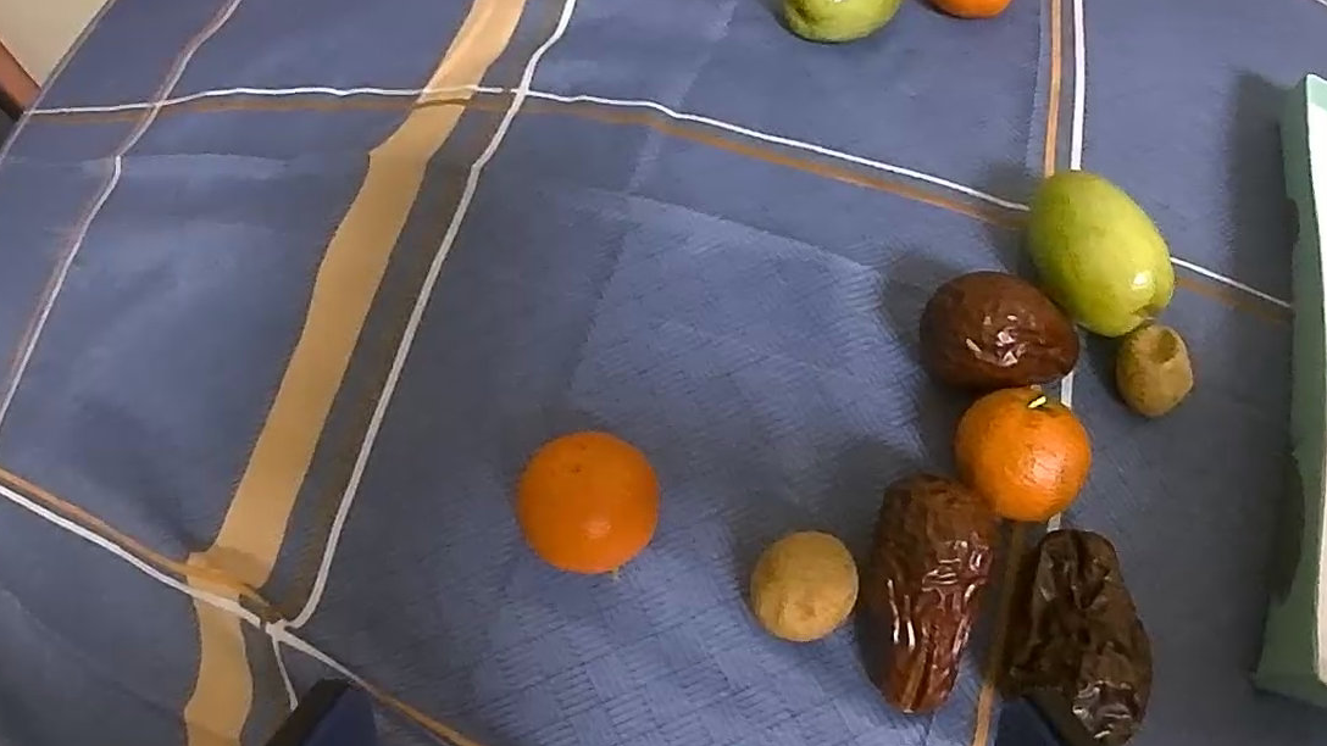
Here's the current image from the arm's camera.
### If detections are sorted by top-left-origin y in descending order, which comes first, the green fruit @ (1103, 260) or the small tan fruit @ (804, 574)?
the small tan fruit

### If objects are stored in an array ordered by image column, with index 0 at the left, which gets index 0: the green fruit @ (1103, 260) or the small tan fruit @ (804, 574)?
the small tan fruit

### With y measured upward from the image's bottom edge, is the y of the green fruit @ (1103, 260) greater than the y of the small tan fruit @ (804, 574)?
yes

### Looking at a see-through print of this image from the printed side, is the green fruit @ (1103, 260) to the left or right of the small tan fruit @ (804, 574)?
right

